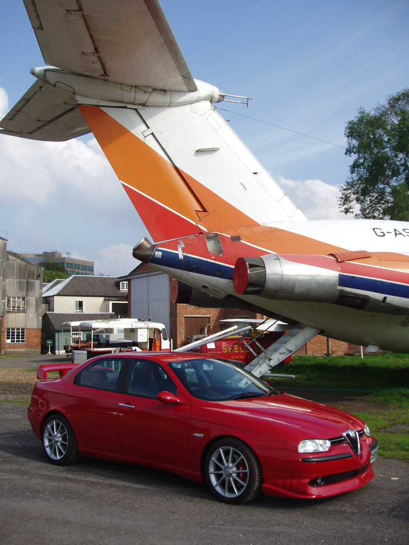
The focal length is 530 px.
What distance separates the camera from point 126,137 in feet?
33.3

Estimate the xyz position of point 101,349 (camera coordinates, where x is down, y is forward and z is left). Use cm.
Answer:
(322, 2220, 429)

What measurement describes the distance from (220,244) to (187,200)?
3.55 feet

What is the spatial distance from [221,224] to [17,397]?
5897 mm

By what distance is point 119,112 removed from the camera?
10156mm

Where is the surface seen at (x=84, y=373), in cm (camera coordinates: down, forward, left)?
(121, 641, 144)

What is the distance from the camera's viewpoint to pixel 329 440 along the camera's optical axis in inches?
187

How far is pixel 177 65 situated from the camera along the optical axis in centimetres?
907

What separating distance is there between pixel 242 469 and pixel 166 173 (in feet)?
21.5

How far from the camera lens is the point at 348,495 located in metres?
5.00

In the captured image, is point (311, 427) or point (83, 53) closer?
point (311, 427)

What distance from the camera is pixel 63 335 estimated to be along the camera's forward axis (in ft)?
141

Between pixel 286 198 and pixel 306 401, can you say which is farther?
pixel 286 198

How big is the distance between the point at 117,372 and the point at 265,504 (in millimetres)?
2219

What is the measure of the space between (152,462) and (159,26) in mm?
5989

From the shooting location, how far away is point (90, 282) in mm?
53469

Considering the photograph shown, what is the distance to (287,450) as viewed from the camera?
4625 millimetres

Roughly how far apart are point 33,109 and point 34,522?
7678mm

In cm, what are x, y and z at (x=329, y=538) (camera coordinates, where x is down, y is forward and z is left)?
(201, 403, -94)

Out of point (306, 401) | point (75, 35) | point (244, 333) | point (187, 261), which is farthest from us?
point (244, 333)

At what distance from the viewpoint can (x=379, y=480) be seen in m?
5.50

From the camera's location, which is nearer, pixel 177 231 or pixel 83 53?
pixel 83 53

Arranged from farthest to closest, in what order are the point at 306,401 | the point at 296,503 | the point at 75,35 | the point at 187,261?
the point at 187,261 > the point at 75,35 > the point at 306,401 > the point at 296,503
